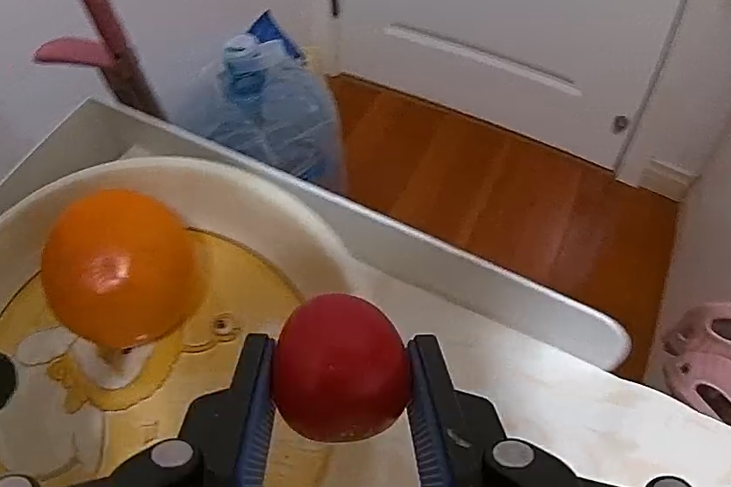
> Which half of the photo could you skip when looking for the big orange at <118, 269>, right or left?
right
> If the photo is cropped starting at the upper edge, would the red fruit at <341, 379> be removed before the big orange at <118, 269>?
no
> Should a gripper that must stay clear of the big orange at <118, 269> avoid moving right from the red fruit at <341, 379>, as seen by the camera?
no
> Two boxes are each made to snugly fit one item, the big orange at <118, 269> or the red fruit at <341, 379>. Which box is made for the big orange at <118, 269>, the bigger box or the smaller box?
the bigger box
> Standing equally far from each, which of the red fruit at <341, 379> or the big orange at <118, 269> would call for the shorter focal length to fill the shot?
the big orange
